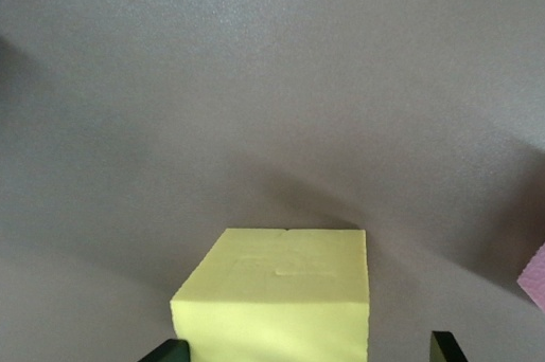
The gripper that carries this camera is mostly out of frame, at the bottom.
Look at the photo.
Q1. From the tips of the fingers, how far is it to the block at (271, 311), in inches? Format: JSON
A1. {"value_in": 1.9}

